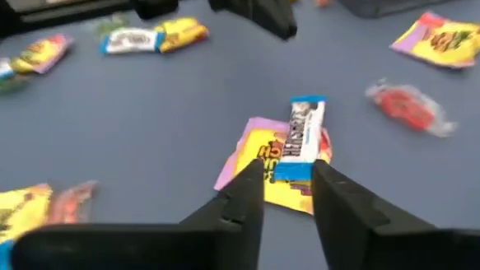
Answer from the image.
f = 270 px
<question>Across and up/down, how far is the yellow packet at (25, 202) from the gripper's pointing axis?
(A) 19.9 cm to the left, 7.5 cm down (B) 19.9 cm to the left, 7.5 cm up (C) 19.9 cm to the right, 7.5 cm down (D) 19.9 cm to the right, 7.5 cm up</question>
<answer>A</answer>
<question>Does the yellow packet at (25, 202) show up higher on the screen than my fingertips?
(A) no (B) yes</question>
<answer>A</answer>
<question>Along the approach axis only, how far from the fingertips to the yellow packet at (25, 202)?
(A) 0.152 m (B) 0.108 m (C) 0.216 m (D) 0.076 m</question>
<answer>D</answer>
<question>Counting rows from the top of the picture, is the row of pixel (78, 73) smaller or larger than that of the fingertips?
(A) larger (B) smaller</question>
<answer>B</answer>
